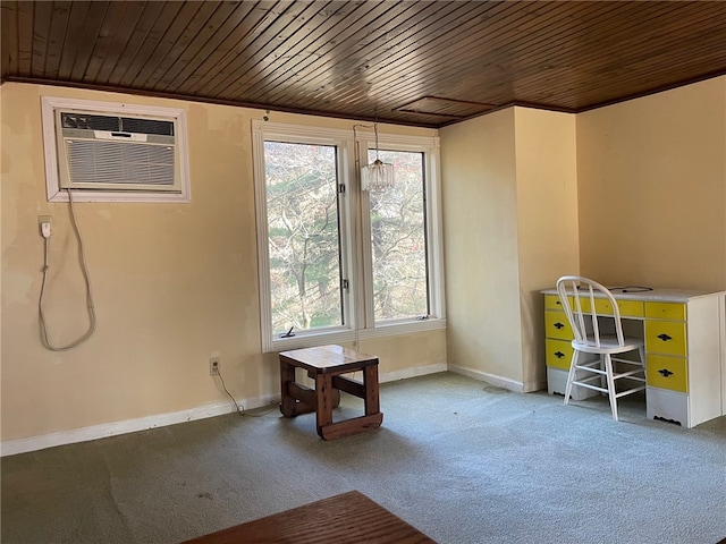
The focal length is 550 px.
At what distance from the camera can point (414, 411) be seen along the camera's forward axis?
3.79 m

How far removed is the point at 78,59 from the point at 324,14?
1.43m

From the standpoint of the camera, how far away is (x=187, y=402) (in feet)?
12.4

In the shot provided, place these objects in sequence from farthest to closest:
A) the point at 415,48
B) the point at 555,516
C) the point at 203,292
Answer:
the point at 203,292
the point at 415,48
the point at 555,516

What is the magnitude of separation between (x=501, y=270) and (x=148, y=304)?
2609 mm

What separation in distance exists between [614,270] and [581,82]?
4.84 ft

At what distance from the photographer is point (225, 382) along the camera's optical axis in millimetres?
3918

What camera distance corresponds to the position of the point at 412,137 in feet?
15.5

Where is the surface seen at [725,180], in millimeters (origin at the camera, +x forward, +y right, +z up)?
(3551, 2330, 587)

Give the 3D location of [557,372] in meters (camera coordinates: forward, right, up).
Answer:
(4.07, 1.43, -0.74)

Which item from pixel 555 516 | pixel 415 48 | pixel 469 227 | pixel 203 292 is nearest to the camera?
pixel 555 516

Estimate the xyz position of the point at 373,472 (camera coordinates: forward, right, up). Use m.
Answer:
(2.82, 0.05, -1.02)

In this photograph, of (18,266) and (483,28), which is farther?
(18,266)

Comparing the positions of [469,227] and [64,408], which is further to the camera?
[469,227]

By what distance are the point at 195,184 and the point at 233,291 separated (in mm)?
790

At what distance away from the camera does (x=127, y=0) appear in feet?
7.44

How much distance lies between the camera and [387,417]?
3.68 meters

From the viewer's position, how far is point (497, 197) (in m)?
4.32

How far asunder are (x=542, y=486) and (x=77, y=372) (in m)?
2.77

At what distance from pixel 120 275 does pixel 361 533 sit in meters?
2.77

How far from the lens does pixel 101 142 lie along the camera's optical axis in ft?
11.3

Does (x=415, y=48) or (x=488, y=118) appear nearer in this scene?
(x=415, y=48)

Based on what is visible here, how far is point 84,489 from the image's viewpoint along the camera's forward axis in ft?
9.01
